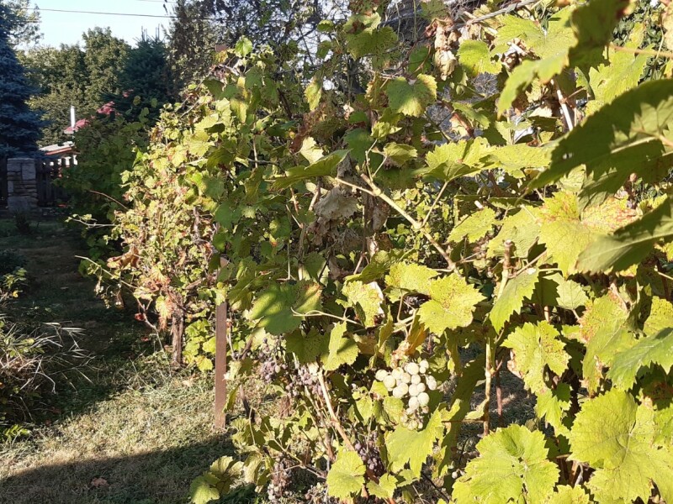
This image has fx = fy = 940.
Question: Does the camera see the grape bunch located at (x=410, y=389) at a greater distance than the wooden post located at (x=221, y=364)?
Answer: no

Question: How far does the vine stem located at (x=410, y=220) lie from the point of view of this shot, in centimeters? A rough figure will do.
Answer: 193 centimeters

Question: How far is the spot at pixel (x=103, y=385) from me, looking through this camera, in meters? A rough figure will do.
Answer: 4.33 meters

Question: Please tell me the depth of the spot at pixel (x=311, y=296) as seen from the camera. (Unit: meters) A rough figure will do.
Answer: 2.11 meters

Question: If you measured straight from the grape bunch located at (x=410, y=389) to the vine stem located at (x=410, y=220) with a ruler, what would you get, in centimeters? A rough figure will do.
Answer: 34 centimeters

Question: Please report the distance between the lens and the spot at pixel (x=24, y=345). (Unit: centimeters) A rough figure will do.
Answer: 413 centimeters

